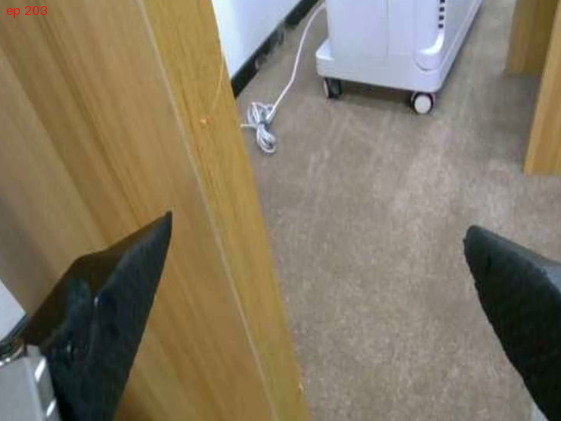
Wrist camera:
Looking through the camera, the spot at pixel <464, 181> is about 75.3cm away.
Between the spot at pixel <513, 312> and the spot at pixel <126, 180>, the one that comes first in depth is the spot at pixel <513, 312>.
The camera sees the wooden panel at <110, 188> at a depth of 16.0cm.
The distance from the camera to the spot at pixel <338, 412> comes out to 54.0cm.
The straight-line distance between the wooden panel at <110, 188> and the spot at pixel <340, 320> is 52.1cm.
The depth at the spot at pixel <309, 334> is 62.9cm.
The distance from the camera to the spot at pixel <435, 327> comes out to 58.1cm.
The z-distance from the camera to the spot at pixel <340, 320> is 62.9cm.
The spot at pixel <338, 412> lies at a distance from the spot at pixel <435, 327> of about 18.4cm.
